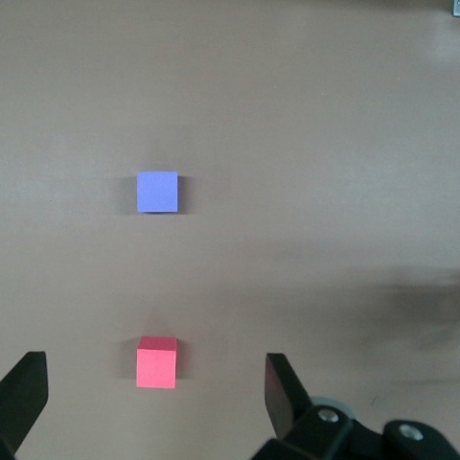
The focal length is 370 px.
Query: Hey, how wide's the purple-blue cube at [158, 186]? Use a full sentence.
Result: Side to side, the width of the purple-blue cube at [158, 186] is about 6.1 centimeters.
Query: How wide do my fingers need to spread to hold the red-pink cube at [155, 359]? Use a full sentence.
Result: The red-pink cube at [155, 359] has a width of 6.0 centimeters.
